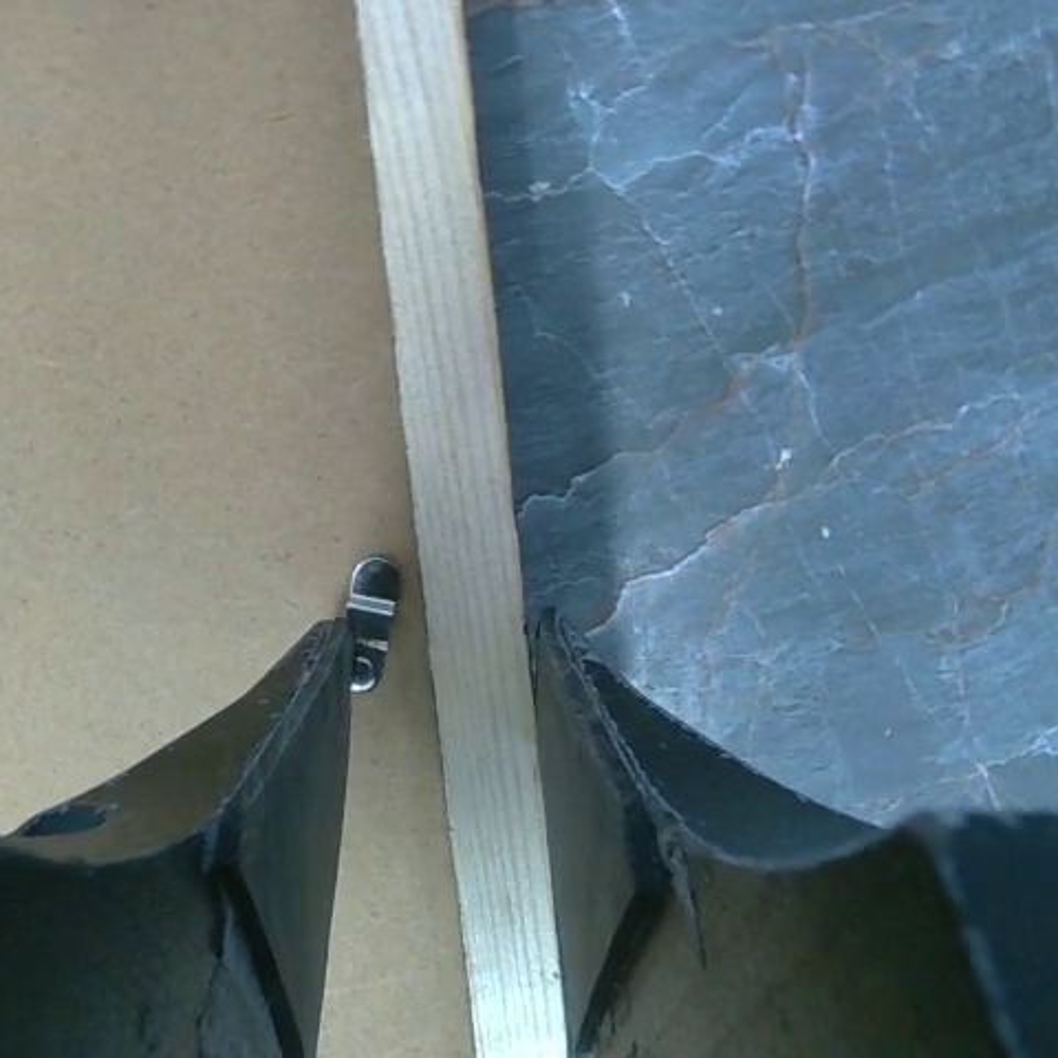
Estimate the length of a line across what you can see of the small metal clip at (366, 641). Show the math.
Actual size ≈ 2.4 cm
Edge pixels: (358, 693), (381, 556)
Size in the image = √((381 − 358)² + (693 − 556)²) = 139 px
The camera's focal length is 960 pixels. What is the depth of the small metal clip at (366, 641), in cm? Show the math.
Distance = focal length × actual size ÷ size in the image = 960 × 2.4 ÷ 139 = 16.6 cm
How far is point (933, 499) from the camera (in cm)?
15.7
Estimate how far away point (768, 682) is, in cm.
16.3
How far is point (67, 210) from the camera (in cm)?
15.1
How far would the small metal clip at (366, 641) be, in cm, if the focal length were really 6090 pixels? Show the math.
Distance = focal length × actual size ÷ size in the image = 6090 × 2.4 ÷ 139 = 105.2 cm
